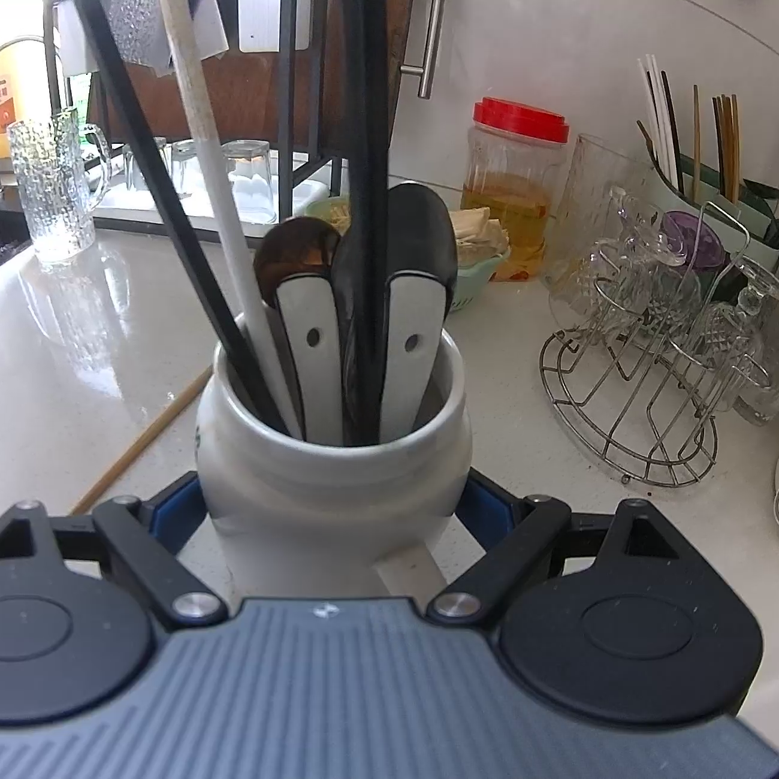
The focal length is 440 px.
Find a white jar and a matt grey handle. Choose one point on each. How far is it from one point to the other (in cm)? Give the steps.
White jar: pixel (309, 520), depth ≈ 9.3 cm
Matt grey handle: pixel (426, 71), depth ≈ 34.1 cm
Gap across the image ≈ 33.4 cm
Depth gap = 34.1 - 9.3 = 24.8 cm
Straight-line distance = sqrt(gap across the image^2 + depth gap^2) = sqrt(33.4^2 + 24.8^2) = 41.6 cm
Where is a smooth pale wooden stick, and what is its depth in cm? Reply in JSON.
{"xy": [189, 393], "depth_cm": 27.1}
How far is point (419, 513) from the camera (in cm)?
9.8
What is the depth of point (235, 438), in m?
0.094
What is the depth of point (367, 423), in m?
0.106
